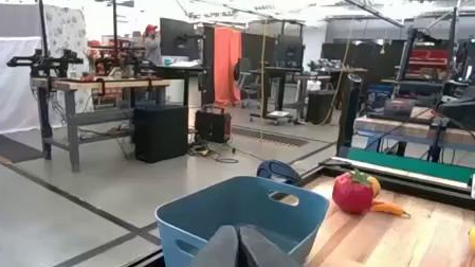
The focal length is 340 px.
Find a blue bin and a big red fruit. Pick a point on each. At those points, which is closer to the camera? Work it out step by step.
Blue bin: at (235, 202), depth ≈ 50.8 cm
Big red fruit: at (352, 188), depth ≈ 58.1 cm
Comparison: 50.8 < 58.1
Closer: blue bin
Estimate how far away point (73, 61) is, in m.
3.616
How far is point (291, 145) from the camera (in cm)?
489.6
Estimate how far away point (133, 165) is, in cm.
383.7
